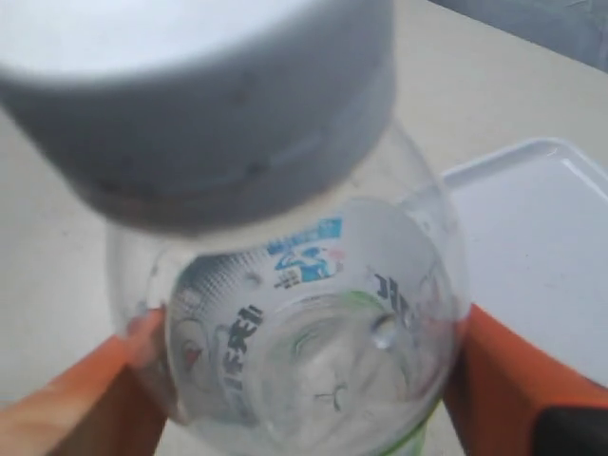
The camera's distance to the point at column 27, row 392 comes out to 32.5 cm.
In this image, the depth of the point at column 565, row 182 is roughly 39.3 cm.
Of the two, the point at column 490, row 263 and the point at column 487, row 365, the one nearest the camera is the point at column 487, row 365.
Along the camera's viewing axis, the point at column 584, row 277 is 34.0 cm out.
